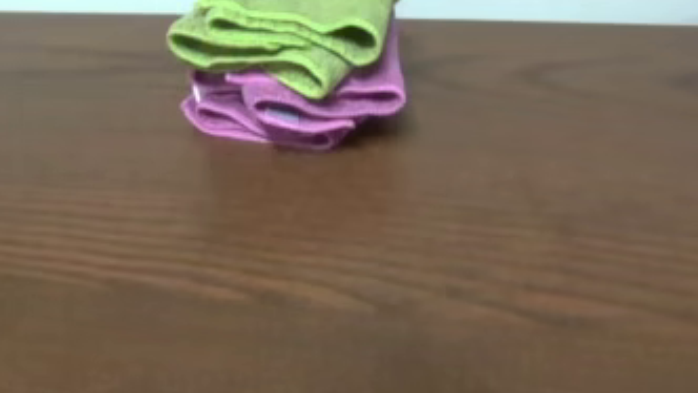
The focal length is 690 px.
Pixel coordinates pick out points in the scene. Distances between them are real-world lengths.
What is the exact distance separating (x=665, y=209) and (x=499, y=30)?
249 mm

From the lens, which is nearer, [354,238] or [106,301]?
[106,301]

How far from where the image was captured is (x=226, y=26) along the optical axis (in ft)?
1.302

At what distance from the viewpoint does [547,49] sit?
0.548 m

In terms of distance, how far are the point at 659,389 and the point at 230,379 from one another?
18.1cm

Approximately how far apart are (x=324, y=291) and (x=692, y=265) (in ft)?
0.605

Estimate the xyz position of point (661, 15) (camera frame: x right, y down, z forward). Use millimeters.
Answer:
(267, -155, 601)

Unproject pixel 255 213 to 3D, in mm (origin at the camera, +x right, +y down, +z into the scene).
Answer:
(-54, 10, 388)

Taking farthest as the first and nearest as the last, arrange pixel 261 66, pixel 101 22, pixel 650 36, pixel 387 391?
pixel 101 22
pixel 650 36
pixel 261 66
pixel 387 391

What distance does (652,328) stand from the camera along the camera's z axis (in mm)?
314

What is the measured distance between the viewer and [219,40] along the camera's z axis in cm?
38.7

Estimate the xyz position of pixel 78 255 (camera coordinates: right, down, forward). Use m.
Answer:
(-0.146, 0.032, 0.360)

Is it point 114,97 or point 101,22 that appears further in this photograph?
point 101,22

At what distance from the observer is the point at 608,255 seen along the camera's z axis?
0.354 m

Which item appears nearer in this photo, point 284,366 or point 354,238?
point 284,366

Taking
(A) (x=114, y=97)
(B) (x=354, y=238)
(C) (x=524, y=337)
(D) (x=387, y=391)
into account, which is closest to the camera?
(D) (x=387, y=391)

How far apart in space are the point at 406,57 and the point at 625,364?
0.315 metres

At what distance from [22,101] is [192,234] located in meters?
0.224

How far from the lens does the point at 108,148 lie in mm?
447

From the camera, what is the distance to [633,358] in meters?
0.301

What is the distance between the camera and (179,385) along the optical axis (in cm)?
29.1

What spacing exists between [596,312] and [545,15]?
0.365 meters

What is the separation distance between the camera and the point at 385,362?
0.301 metres
